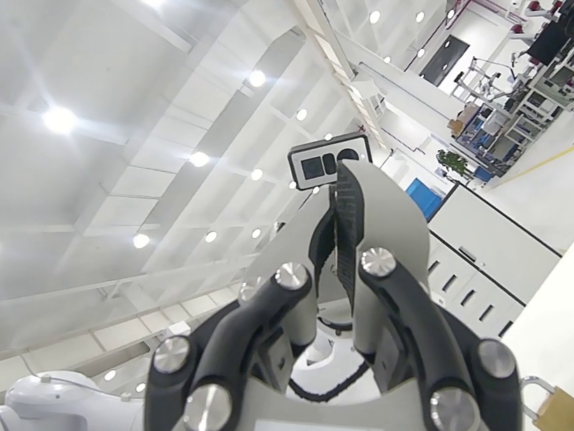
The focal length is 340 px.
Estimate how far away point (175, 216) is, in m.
4.07
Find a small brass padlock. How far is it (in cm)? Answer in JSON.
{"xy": [558, 406], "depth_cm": 31.3}
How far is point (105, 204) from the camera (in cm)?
319.4
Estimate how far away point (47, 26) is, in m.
2.10
